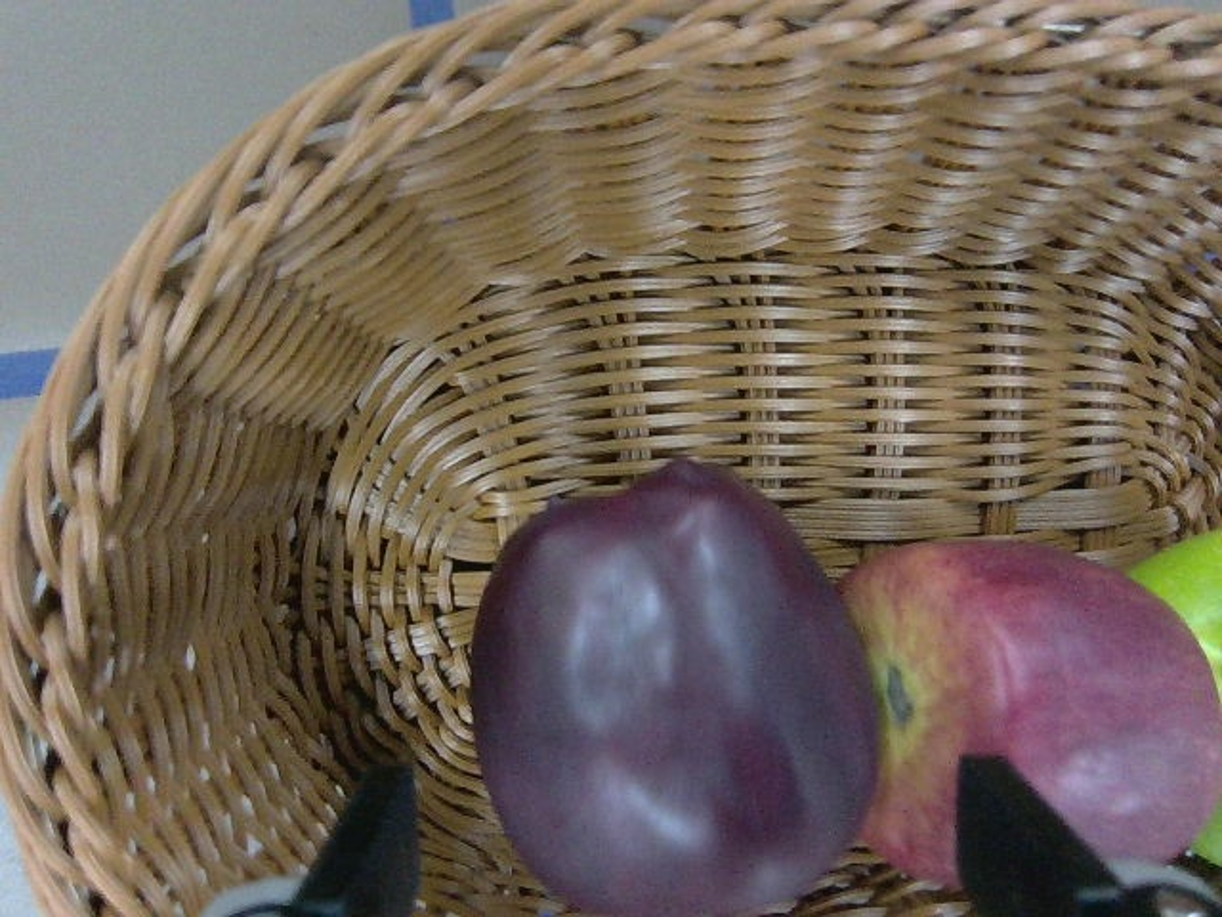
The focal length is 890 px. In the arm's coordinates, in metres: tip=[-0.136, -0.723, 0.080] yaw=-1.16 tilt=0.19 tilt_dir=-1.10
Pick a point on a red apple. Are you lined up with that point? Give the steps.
Red apple: pixel (1020, 650)
Going straight down, the gripper lands at: (680, 778)
Gap right in the picture ≈ 0.067 m
Gap up in the picture ≈ 0.019 m
Picture right, in the arm's axes = (cos(yaw), sin(yaw)) = (cos(-1.16), sin(-1.16)) = (0.399, -0.917)
Picture up, in the arm's axes = (-sin(yaw), cos(yaw)) = (0.917, 0.399)
Move = gap right × picture right + gap up × picture up = 0.067 × (0.399, -0.917) + 0.019 × (0.917, 0.399) = (0.044, -0.054) m
Goal = tip + move = (-0.136, -0.723) + (0.044, -0.054) = (-0.092, -0.777) m
Length of the move = √(0.044² + (-0.054)²) = 0.070 m
Lined up (within 0.02 m)? 0.070 ≥ 0.02, so no
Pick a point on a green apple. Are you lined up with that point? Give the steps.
Green apple: pixel (1180, 574)
Going straight down, the gripper lands at: (680, 778)
Gap right in the picture ≈ 0.136 m
Gap up in the picture ≈ 0.021 m
Picture right, in the arm's axes = (cos(yaw), sin(yaw)) = (cos(-1.16), sin(-1.16)) = (0.399, -0.917)
Picture up, in the arm's axes = (-sin(yaw), cos(yaw)) = (0.917, 0.399)
Move = gap right × picture right + gap up × picture up = 0.136 × (0.399, -0.917) + 0.021 × (0.917, 0.399) = (0.074, -0.116) m
Goal = tip + move = (-0.136, -0.723) + (0.074, -0.116) = (-0.062, -0.839) m
Length of the move = √(0.074² + (-0.116)²) = 0.138 m
Lined up (within 0.02 m)? 0.138 ≥ 0.02, so no
